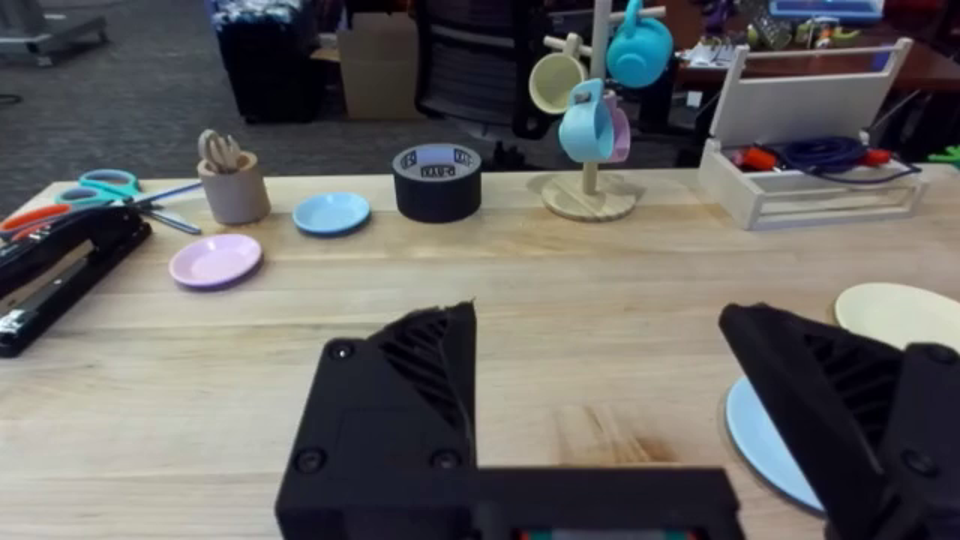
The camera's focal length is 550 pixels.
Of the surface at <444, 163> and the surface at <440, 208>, the surface at <444, 163> is higher.
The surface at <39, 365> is 0.000 m above the table.
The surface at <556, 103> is 0.107 m above the table.
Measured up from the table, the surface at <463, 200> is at 0.021 m.
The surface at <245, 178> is 0.051 m above the table.
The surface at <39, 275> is 0.035 m above the table.
